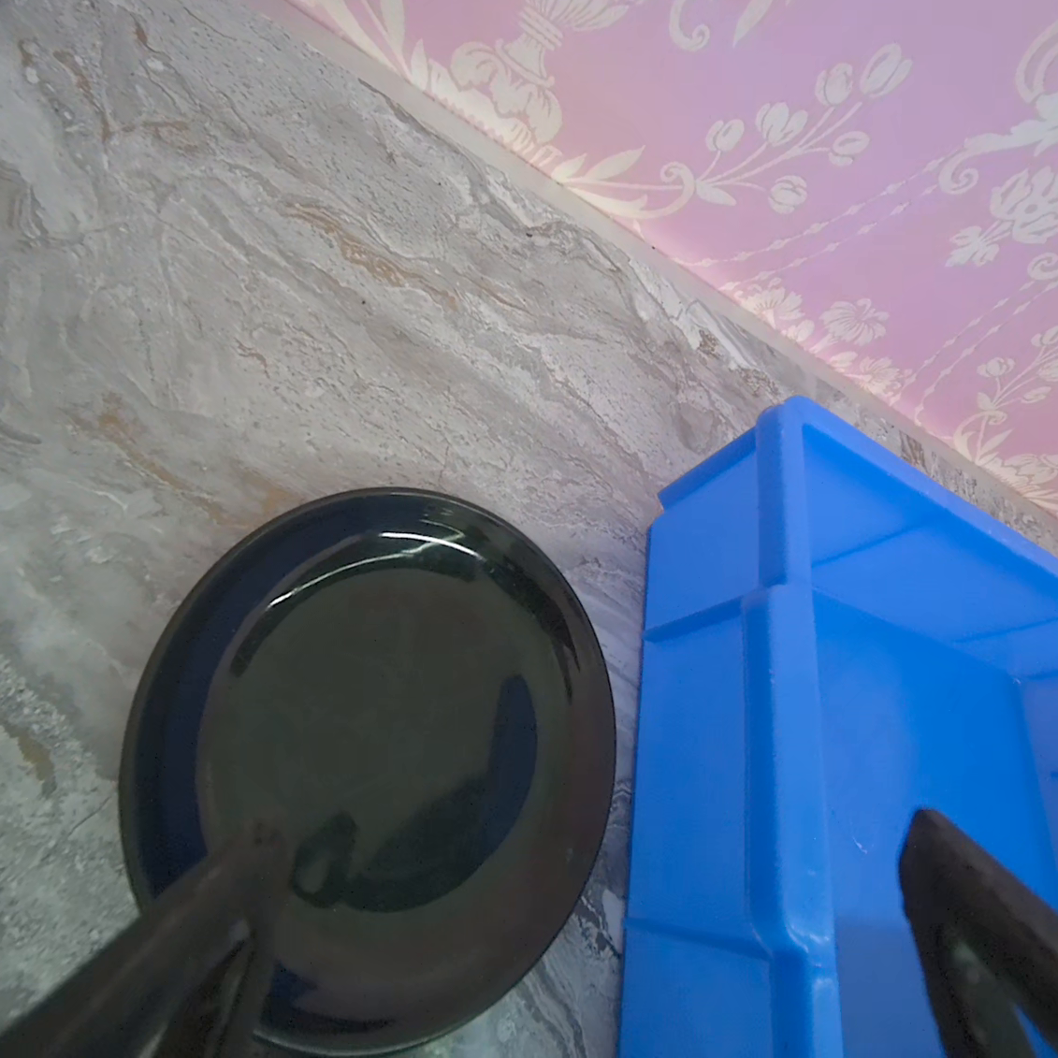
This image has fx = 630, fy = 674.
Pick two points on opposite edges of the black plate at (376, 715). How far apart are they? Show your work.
True size ≈ 14.8 cm
Edge pixels: (199, 581), (548, 947)
Apparent size = √((548 − 199)² + (947 − 581)²) = 506 px
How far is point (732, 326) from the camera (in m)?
0.413
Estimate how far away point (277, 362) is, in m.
0.232
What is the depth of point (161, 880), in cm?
15.1
